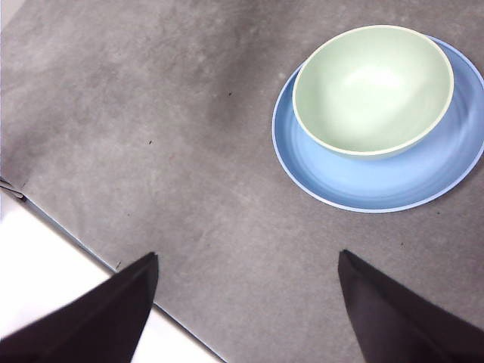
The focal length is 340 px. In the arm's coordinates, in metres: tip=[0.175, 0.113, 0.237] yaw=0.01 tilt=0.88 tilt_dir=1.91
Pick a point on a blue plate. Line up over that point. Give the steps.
Blue plate: at (378, 190)
Where the gripper would land: (336, 311)
Gap right in the image: about 0.052 m
Gap up in the image: about 0.108 m
Image right, in the arm's axes = (cos(yaw), sin(yaw)) = (cos(0.01), sin(0.01)) = (1.000, 0.010)
Image up, in the arm's axes = (-sin(yaw), cos(yaw)) = (-0.010, 1.000)
Move = gap right * image right + gap up * image up = 0.052 * (1.000, 0.010) + 0.108 * (-0.010, 1.000) = (0.051, 0.109) m
Goal = tip + move = (0.175, 0.113) + (0.051, 0.109) = (0.226, 0.222) m
Distance to move = sqrt(0.051^2 + 0.109^2) = 0.120 m
Already lined up (within 0.02 m)? 0.120 >= 0.02, so no
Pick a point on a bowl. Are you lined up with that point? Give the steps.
Bowl: at (372, 90)
Where the gripper would land: (336, 311)
Gap right in the image: about 0.063 m
Gap up in the image: about 0.221 m
Image right, in the arm's axes = (cos(yaw), sin(yaw)) = (cos(0.01), sin(0.01)) = (1.000, 0.010)
Image up, in the arm's axes = (-sin(yaw), cos(yaw)) = (-0.010, 1.000)
Move = gap right * image right + gap up * image up = 0.063 * (1.000, 0.010) + 0.221 * (-0.010, 1.000) = (0.061, 0.222) m
Goal = tip + move = (0.175, 0.113) + (0.061, 0.222) = (0.236, 0.335) m
Distance to move = sqrt(0.061^2 + 0.222^2) = 0.230 m
Lined up (within 0.02 m)? 0.230 >= 0.02, so no
